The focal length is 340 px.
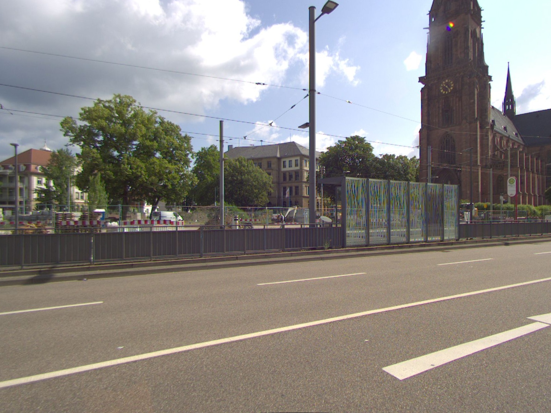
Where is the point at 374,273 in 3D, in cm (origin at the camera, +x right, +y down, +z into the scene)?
(241, 157, 811)

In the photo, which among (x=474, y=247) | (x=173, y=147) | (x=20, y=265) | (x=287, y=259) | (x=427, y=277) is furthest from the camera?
(x=173, y=147)

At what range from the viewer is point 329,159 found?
3002 inches

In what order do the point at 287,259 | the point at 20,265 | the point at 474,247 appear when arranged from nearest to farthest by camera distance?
the point at 20,265
the point at 287,259
the point at 474,247

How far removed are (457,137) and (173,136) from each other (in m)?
59.9

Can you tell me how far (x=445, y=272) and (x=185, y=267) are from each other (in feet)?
22.5

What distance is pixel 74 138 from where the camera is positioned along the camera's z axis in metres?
56.1

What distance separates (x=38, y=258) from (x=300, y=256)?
717cm

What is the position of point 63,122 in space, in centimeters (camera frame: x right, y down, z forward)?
(-3229, -1238, 5423)

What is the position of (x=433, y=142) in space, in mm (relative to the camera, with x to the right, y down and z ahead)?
(37100, -14465, 77547)

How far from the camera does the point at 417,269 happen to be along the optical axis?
8.56 meters

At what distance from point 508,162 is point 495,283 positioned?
84.3 meters

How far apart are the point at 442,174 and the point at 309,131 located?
74.7 meters

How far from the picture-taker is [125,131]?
5463cm

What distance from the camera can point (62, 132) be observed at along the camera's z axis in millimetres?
54128

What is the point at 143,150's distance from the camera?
198 ft

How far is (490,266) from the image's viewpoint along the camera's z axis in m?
8.86

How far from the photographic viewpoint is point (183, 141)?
68.2 metres

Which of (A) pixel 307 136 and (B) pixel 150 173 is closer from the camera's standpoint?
(A) pixel 307 136

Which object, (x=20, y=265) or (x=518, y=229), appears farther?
(x=518, y=229)

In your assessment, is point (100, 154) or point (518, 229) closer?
point (518, 229)

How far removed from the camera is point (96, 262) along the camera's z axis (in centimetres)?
905

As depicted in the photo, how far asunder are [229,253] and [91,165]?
52796 mm
